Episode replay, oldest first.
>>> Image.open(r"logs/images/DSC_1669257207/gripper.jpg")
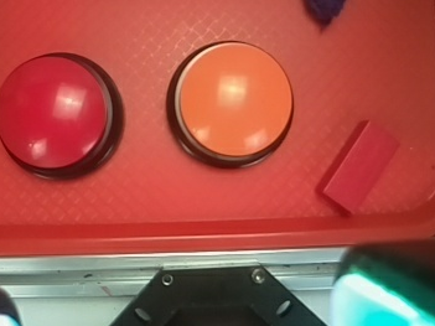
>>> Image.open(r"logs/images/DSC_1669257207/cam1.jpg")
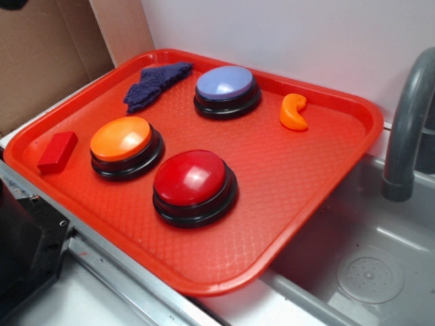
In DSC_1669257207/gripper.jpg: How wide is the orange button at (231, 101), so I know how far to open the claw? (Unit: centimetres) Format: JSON {"answer_cm": 7.7}
